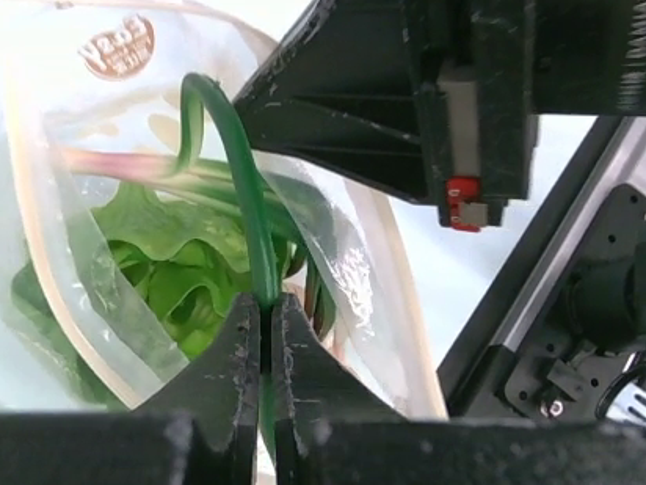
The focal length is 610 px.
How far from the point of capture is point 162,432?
0.035 metres

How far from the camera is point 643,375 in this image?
460mm

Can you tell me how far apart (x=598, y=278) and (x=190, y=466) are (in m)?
0.434

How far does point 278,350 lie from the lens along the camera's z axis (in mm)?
106

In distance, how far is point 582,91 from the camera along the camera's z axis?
134mm

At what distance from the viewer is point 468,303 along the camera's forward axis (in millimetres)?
445

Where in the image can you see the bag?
(61,171)

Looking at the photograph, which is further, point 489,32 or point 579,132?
point 579,132

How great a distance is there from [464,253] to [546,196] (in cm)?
8.5

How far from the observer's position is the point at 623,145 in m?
0.504

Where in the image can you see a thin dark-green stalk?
(239, 167)

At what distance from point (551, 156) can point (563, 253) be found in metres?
0.078

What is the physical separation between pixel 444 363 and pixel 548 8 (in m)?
0.338

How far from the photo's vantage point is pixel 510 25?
0.379ft

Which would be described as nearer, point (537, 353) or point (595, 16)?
point (595, 16)

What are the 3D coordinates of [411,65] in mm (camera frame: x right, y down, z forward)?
(19, -39, 136)

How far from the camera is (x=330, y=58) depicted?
0.546 ft

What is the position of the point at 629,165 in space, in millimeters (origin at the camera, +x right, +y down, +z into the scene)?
(240, -61, 500)

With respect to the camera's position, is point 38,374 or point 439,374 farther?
point 439,374
